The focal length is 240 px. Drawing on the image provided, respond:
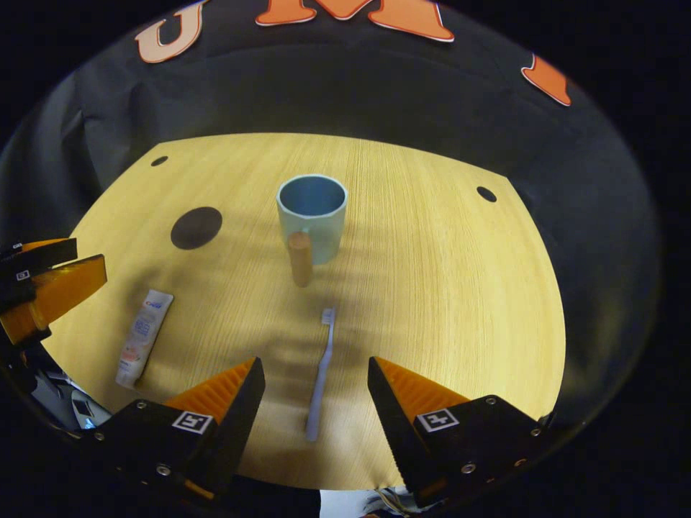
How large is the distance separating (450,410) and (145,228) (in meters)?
0.474

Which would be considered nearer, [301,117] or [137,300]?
[137,300]

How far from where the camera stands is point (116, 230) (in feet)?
0.921

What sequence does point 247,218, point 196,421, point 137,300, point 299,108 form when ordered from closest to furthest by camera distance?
1. point 196,421
2. point 137,300
3. point 247,218
4. point 299,108

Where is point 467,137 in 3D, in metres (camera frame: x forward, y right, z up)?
(0.492, 0.357, 0.381)

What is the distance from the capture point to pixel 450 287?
289 mm

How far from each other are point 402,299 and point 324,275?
101mm

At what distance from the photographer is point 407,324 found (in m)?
0.252

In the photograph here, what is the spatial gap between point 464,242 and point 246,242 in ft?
1.103

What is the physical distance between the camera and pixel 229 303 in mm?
240

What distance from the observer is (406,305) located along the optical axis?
26.7cm

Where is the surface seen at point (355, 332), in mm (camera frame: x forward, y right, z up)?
(241, 13, -91)

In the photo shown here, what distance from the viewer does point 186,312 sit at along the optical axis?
0.730 feet

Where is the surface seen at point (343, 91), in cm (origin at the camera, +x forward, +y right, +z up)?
(42.6, 1.7, 46.7)

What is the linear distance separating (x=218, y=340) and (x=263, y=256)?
134mm

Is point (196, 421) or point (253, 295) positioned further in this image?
point (253, 295)

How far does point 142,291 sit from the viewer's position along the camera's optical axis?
0.736ft

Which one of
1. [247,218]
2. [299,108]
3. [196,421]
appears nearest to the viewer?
[196,421]

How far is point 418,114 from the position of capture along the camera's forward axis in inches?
18.35

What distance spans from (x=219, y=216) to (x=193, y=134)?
0.499 m

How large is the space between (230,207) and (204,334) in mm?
233

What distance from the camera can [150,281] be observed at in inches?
9.30

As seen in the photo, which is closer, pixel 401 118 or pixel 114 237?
pixel 114 237
